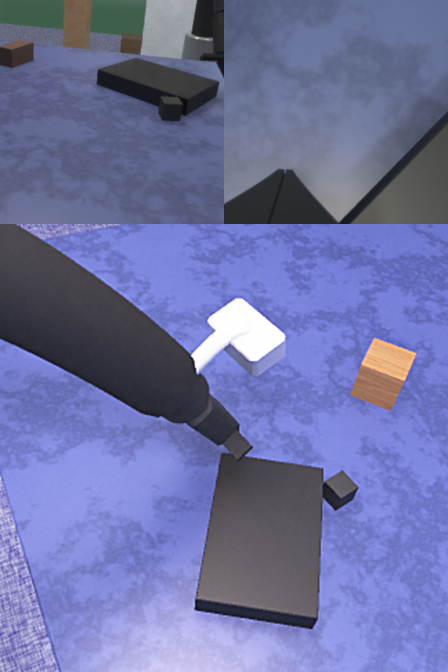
(1) The spot at (392, 180) is how far from the camera?
[1] 8 inches
[2] 2 inches
[3] 5 inches
[4] 3 inches
Solution: [3]
(2) What distance separates the spot at (252, 0) from the spot at (254, 93)? Round it.
Solution: 2 inches
(3) Could you estimate how far the spot at (252, 0) is from the camera?
[1] 15 inches
[2] 7 inches
[3] 3 inches
Solution: [2]
(4) what depth is the spot at (297, 14) at
[1] 3 inches
[2] 4 inches
[3] 7 inches
Solution: [3]
(5) How far away from the viewer does the spot at (272, 55) sit?
[1] 6 inches
[2] 10 inches
[3] 4 inches
[4] 3 inches
Solution: [1]
(6) How far off is the spot at (254, 93) from whoever took this picture?
[1] 6 inches
[2] 3 inches
[3] 12 inches
[4] 23 inches
Solution: [1]
(7) Tell me how far into the scene the spot at (238, 120) sits, measured from the camera.
[1] 18 inches
[2] 12 inches
[3] 6 inches
[4] 9 inches
Solution: [3]
(8) distance from camera to the spot at (413, 50)?
[1] 12 inches
[2] 7 inches
[3] 4 inches
[4] 23 inches
Solution: [2]
